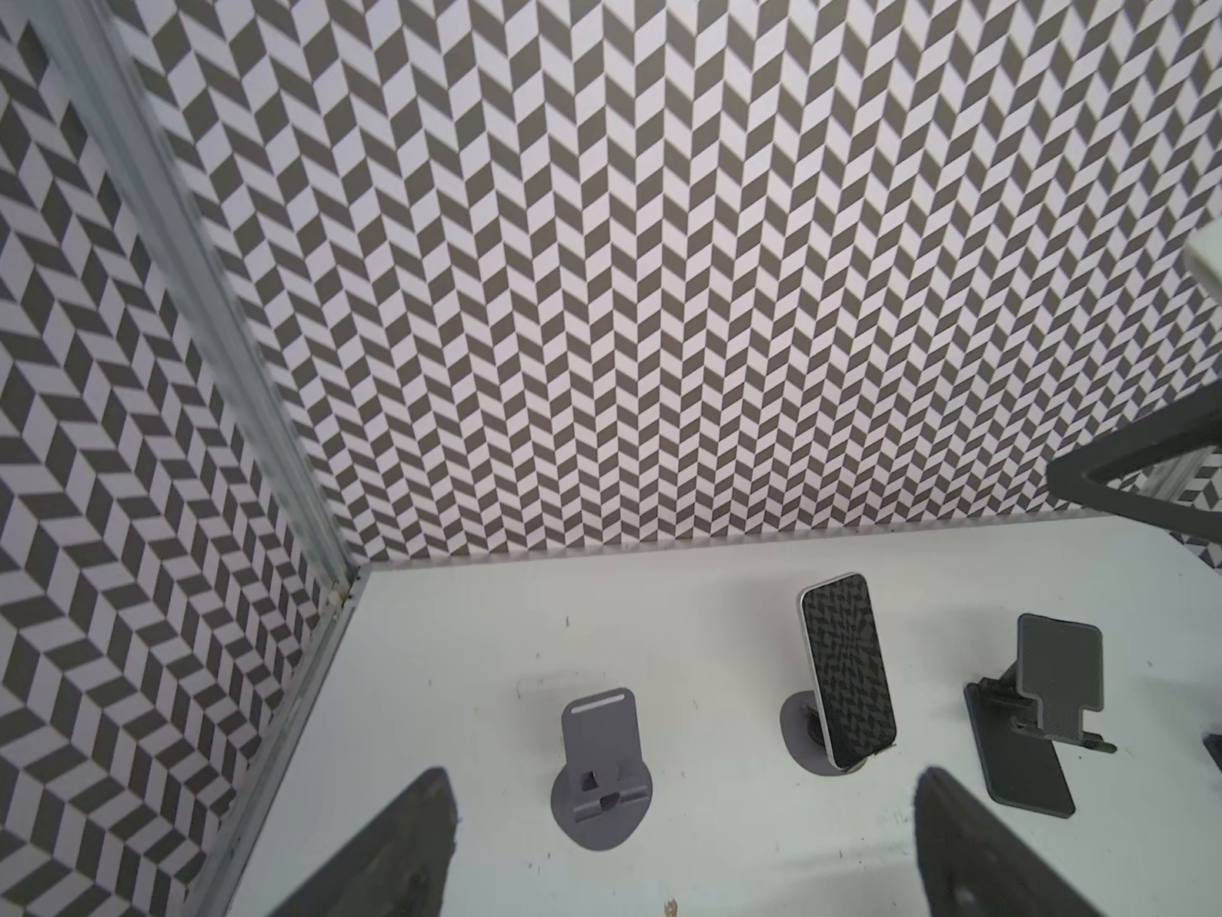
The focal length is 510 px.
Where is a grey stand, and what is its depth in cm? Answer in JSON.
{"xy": [605, 787], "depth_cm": 43.6}
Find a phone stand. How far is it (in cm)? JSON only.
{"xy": [1046, 703], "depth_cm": 43.5}
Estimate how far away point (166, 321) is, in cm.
42.3
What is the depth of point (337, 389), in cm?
54.1
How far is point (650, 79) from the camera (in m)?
0.420
